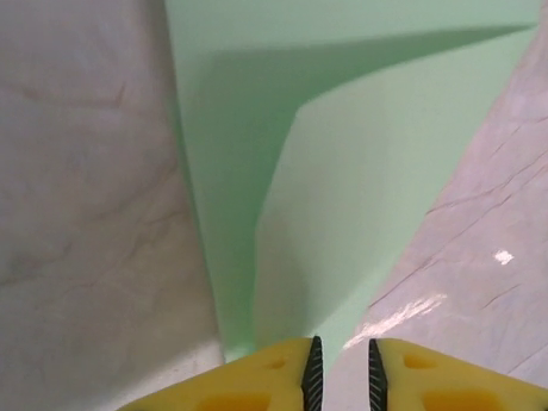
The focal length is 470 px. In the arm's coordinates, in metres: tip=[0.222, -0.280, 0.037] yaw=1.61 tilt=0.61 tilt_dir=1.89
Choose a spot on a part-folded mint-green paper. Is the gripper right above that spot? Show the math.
Part-folded mint-green paper: pixel (352, 33)
Going straight down, the gripper lands at: (291, 310)
Error right in the image ≈ 0.015 m
Error up in the image ≈ 0.062 m
Image right, in the arm's axes = (cos(yaw), sin(yaw)) = (cos(1.61), sin(1.61)) = (-0.039, 0.999)
Image up, in the arm's axes = (-sin(yaw), cos(yaw)) = (-0.999, -0.039)
Move = error right × image right + error up × image up = 0.015 × (-0.039, 0.999) + 0.062 × (-0.999, -0.039) = (-0.063, 0.013) m
Target = tip + move = (0.222, -0.280) + (-0.063, 0.013) = (0.159, -0.267) m
Length of the move = √((-0.063)² + 0.013²) = 0.064 m
Lined up (within 0.02 m)? 0.064 ≥ 0.02, so no
